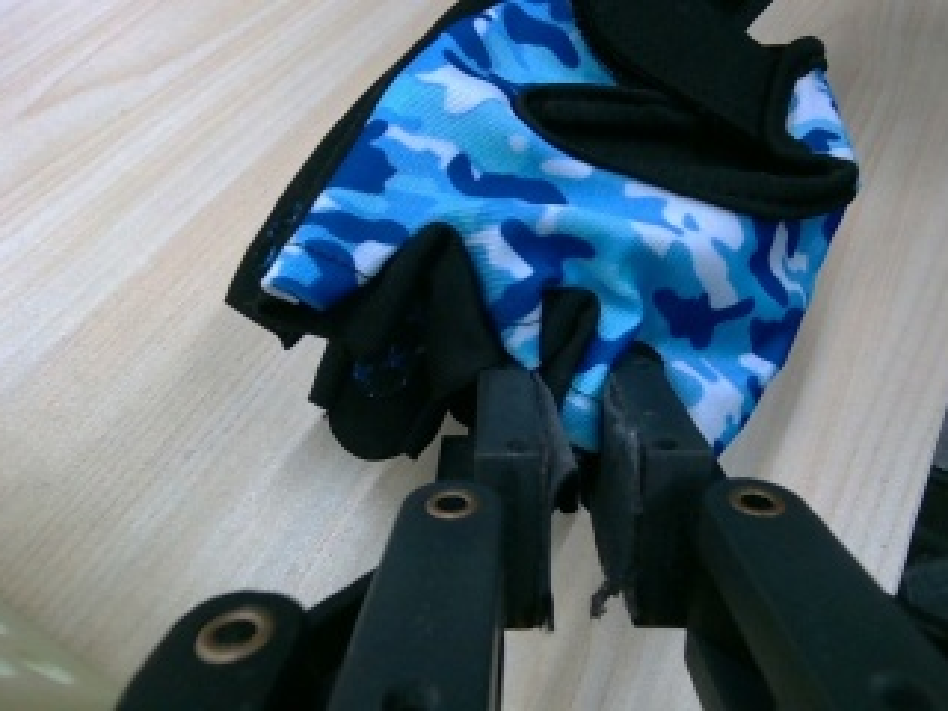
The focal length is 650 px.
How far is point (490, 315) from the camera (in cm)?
9.6
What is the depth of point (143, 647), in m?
0.122
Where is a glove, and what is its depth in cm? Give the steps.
Pixel: (570, 197)
Endpoints: (260, 232), (835, 222)
Apparent span = √((835 - 260)² + (232 - 222)²) = 575 px
Actual span ≈ 9.0 cm
Distance from the camera = focal length × actual span / apparent span = 650 × 9.0 / 575 = 10.2 cm
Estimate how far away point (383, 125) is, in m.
0.091
